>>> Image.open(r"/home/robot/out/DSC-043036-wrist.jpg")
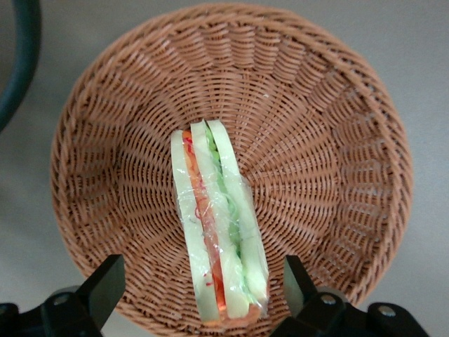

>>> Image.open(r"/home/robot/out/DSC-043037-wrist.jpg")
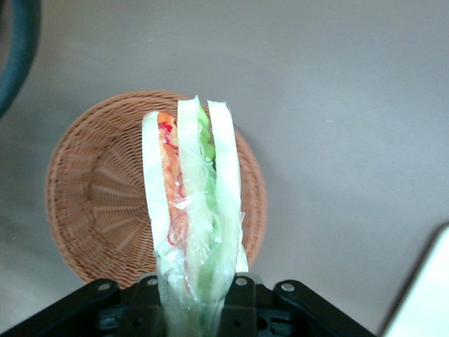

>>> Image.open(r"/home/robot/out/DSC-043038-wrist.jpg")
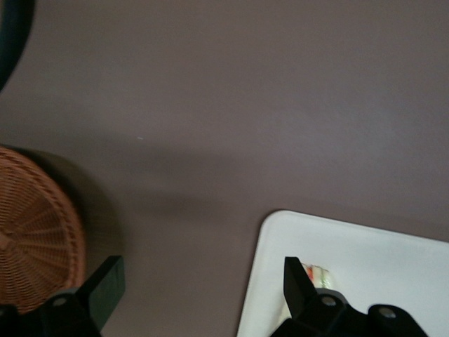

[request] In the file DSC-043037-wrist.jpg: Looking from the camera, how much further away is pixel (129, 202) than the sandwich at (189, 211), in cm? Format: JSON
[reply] {"value_cm": 26.9}
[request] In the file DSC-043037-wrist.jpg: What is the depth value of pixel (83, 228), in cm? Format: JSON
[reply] {"value_cm": 39.1}
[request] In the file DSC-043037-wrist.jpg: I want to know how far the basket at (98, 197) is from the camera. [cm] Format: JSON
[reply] {"value_cm": 39.8}
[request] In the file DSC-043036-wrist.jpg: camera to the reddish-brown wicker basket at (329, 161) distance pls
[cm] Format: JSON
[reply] {"value_cm": 24.7}
